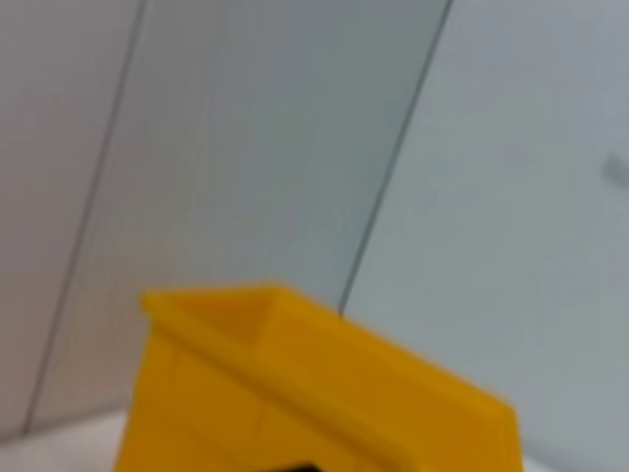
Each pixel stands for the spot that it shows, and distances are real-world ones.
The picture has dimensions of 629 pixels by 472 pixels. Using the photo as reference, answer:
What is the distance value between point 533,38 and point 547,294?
23.5 cm

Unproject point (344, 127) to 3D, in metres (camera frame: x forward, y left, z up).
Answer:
(0.805, -0.026, 0.094)

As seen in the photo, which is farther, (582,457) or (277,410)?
(582,457)

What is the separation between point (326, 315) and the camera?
603 millimetres

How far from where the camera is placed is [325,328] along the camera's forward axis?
1.974 ft

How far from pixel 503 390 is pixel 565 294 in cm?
10.9

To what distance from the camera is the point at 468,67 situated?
0.89m

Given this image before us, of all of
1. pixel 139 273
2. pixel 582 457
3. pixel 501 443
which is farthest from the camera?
pixel 582 457

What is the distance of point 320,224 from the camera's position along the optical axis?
83.2 centimetres

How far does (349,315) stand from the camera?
3.104ft

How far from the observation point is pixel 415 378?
0.57 metres

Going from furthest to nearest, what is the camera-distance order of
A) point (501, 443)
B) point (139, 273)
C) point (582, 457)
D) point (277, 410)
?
1. point (582, 457)
2. point (139, 273)
3. point (501, 443)
4. point (277, 410)

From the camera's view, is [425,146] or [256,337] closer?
[256,337]

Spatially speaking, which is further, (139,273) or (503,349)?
(503,349)

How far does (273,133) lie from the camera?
0.71 m

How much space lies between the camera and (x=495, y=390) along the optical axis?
878mm

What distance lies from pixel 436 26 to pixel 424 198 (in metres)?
0.16

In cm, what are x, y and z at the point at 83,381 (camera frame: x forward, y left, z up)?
(61.4, 15.3, -9.7)

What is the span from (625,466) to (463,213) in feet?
0.89

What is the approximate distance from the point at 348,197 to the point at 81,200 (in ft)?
1.16

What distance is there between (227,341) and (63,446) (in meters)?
0.16

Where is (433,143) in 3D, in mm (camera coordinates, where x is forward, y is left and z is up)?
(902, -115, 89)

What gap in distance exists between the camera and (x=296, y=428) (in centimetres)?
46.6
